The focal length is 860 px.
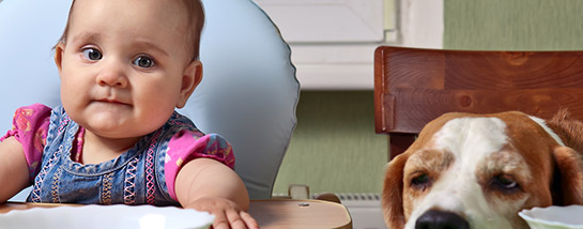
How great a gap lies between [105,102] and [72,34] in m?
0.09

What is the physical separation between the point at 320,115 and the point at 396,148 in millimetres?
616

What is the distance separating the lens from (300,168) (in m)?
1.81

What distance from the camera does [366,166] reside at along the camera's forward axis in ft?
5.94

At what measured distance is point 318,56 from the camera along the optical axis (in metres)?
1.90

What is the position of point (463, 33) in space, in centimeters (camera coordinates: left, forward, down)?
(-35, 174, -16)

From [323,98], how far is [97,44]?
85 cm

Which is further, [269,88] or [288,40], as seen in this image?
[288,40]

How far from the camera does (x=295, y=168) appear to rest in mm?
1811

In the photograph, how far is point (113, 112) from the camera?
1.00 metres

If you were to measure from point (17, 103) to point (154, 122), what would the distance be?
0.35 metres

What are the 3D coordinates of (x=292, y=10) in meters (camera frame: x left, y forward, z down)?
(0.00, 1.92, -0.23)

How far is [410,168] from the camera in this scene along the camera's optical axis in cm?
73

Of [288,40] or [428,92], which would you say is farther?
[288,40]

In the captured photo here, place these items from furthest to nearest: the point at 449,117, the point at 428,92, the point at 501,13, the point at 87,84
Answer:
1. the point at 501,13
2. the point at 428,92
3. the point at 87,84
4. the point at 449,117

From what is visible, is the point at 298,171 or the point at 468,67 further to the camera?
the point at 298,171

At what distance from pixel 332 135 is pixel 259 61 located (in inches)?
22.2

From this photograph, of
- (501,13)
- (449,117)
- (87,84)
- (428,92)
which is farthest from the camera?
(501,13)

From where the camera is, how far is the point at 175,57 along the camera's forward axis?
1032mm

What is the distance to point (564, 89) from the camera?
3.89ft

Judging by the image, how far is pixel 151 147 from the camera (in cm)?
109

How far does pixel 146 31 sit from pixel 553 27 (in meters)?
1.01

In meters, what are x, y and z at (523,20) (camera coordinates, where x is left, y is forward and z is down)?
(-0.47, 1.72, -0.19)
